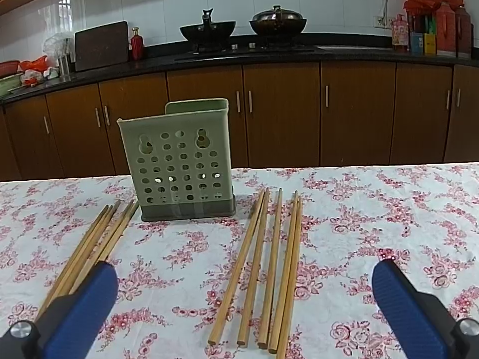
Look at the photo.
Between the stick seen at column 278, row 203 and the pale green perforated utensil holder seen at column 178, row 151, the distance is 153 mm.
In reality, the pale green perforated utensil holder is 129 mm wide.
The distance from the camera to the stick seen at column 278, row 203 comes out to 419 mm.
